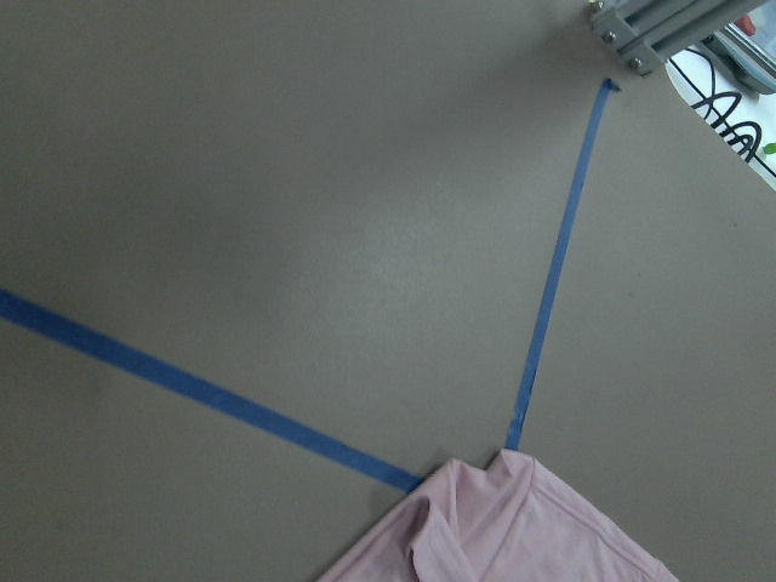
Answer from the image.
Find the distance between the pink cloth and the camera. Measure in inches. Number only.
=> 12.5
